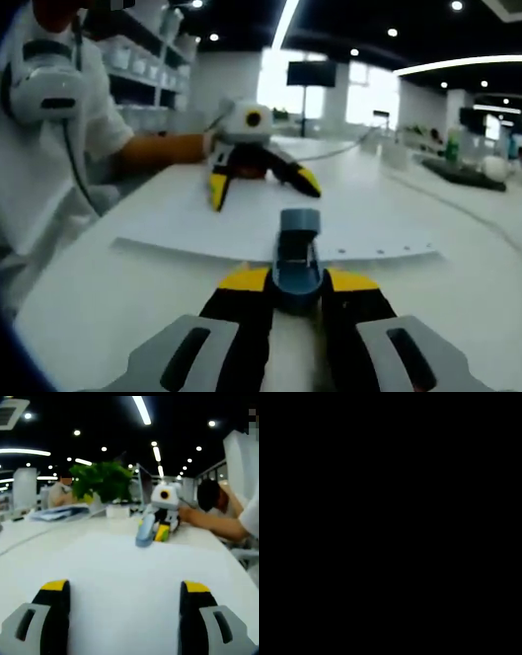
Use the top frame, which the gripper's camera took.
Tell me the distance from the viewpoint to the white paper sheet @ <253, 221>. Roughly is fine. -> Roughly 0.21 meters.
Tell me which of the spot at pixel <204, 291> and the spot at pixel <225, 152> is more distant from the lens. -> The spot at pixel <225, 152> is more distant.
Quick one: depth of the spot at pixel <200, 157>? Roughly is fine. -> Roughly 0.42 meters from the viewpoint.
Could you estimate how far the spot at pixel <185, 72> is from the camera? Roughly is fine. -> It's about 3.02 meters away.
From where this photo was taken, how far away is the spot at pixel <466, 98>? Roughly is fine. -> Its depth is about 2.71 meters.
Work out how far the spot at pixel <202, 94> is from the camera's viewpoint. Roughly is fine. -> Maybe 4.01 meters.
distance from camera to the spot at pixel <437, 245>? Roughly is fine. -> Looks like 0.15 meters.
